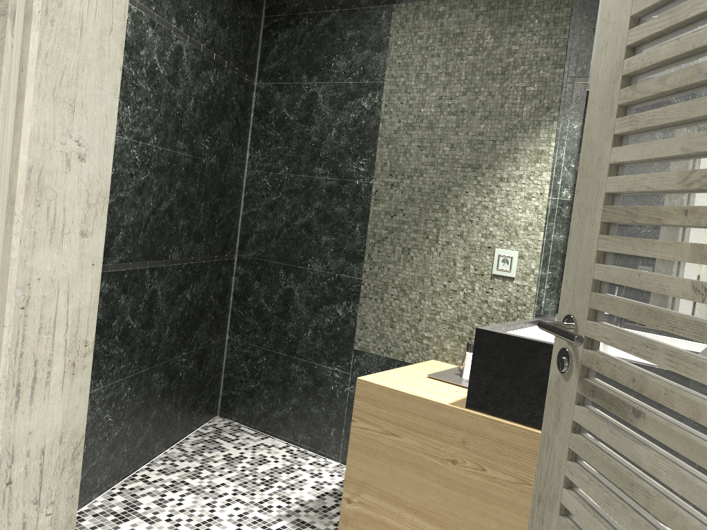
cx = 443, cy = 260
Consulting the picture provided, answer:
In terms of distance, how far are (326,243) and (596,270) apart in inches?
95.7

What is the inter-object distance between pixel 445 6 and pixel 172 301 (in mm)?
2121

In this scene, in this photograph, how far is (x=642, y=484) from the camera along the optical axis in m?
1.13

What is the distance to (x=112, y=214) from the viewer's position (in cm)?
257

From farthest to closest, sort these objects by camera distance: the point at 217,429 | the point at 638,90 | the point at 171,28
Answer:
the point at 217,429, the point at 171,28, the point at 638,90

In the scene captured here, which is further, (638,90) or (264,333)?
(264,333)

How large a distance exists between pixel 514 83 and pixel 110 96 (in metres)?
2.42

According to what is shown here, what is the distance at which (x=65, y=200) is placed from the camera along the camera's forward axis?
704 millimetres

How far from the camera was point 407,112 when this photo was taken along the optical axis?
10.8ft

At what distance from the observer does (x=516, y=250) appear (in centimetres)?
295

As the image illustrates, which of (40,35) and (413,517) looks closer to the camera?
(40,35)

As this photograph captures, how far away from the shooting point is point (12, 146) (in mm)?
649

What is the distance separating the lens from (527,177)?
115 inches

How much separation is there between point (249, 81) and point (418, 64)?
1.21 meters

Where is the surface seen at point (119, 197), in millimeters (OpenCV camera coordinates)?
(-1402, -274, 2603)

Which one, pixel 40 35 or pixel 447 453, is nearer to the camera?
pixel 40 35

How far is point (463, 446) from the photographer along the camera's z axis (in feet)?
7.71

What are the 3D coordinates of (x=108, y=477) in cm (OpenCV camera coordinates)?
(-156, 101, 280)

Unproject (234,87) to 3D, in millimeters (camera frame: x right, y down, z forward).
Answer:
(-1244, -1029, 3583)

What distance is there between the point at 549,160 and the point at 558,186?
0.45 feet

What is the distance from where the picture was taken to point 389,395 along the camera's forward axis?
8.31 feet

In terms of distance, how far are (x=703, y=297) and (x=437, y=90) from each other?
7.93ft

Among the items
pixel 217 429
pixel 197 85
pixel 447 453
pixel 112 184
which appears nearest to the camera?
pixel 447 453
